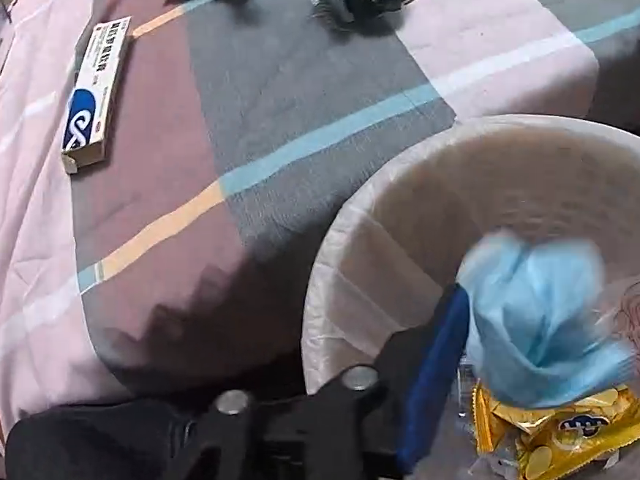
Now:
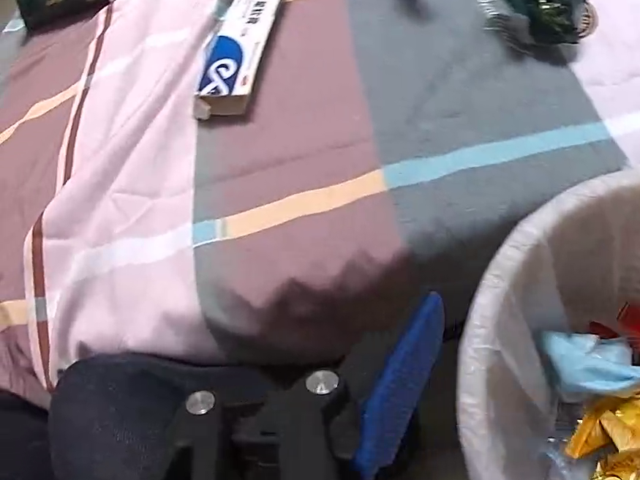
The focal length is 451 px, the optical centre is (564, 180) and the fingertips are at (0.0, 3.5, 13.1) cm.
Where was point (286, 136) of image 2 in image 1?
[139, 170]
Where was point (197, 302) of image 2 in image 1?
[92, 346]
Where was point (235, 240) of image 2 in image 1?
[110, 280]
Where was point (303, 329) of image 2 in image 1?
[184, 352]
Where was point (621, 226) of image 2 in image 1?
[464, 186]
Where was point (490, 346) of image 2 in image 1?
[329, 335]
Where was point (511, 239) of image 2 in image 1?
[336, 223]
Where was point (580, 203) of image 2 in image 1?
[403, 171]
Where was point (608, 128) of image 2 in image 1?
[436, 88]
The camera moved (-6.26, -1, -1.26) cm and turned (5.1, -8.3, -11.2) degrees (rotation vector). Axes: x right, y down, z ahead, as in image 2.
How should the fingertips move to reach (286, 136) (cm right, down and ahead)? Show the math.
In image 1: (139, 170)
Lens distortion: too large to triangulate
Estimated depth ≈ 24.0 cm
Right of the camera ≈ -17.2 cm
Down from the camera ≈ -2.7 cm
Offset = (right, down, depth) - fingertips = (-17.2, -2.7, 24.0) - (0.0, 3.5, 13.1) = (-17.2, -6.2, 10.9) cm
Between the fingers? no
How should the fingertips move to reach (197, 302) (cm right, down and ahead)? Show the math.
In image 1: (92, 346)
Lens distortion: too large to triangulate
Estimated depth ≈ 17.1 cm
Right of the camera ≈ -19.2 cm
Down from the camera ≈ 6.4 cm
Offset = (right, down, depth) - fingertips = (-19.2, 6.4, 17.1) - (0.0, 3.5, 13.1) = (-19.2, 2.9, 4.0) cm
Between the fingers? no
